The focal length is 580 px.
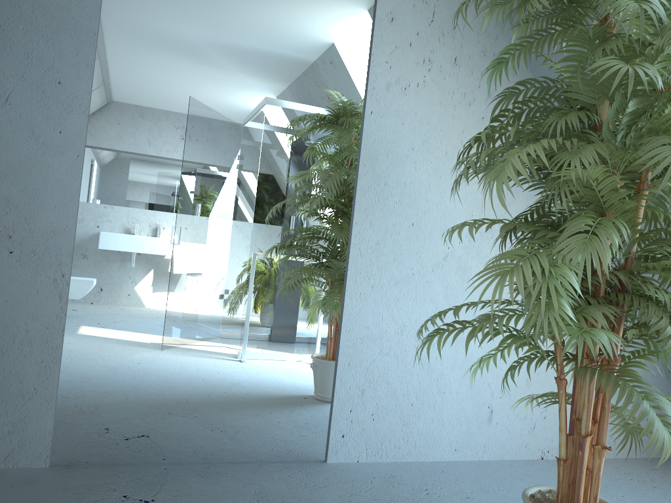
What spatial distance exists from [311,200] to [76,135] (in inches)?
37.2

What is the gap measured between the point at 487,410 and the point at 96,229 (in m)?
1.93

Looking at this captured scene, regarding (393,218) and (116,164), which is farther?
(393,218)

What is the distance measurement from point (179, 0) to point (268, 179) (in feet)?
2.54

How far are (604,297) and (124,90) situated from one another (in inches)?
72.0

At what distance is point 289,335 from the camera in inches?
97.2

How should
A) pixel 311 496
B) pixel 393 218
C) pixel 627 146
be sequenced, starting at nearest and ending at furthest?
pixel 627 146, pixel 311 496, pixel 393 218

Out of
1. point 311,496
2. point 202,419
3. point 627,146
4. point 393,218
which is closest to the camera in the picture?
point 627,146

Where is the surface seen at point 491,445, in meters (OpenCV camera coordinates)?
(0.75, 0.93, 2.80)

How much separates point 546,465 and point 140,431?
74.5 inches

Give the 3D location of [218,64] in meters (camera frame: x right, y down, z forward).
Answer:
(-0.47, -0.75, 2.34)

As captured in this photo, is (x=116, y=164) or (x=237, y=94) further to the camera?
(x=237, y=94)

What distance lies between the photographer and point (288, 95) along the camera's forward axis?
2.44 metres

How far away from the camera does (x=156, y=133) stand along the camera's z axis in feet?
7.44

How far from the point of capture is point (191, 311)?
233cm

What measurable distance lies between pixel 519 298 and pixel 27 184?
219 cm

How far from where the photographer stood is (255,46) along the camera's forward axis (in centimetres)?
239

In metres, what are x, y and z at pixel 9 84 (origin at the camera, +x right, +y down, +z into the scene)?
(-1.17, -0.60, 2.08)

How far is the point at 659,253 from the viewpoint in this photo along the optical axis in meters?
1.60

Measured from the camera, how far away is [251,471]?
2.33 metres

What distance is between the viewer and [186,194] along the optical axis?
231 centimetres

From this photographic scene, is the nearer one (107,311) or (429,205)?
(107,311)

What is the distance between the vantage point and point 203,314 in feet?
7.71
